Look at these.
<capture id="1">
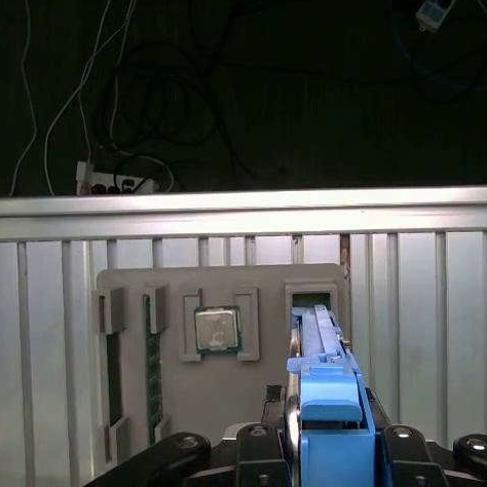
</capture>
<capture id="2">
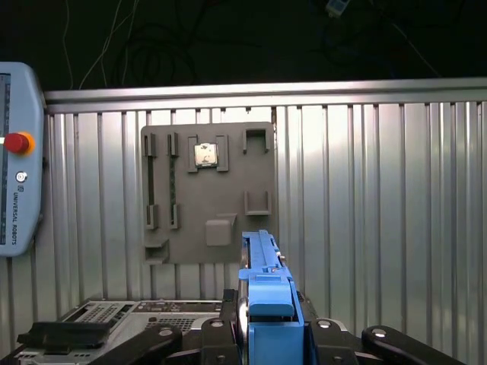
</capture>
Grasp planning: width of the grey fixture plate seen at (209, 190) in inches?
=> I'd estimate 8 inches.
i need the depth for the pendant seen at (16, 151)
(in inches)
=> Roughly 17 inches.
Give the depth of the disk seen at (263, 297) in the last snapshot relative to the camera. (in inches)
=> Somewhere near 5 inches.
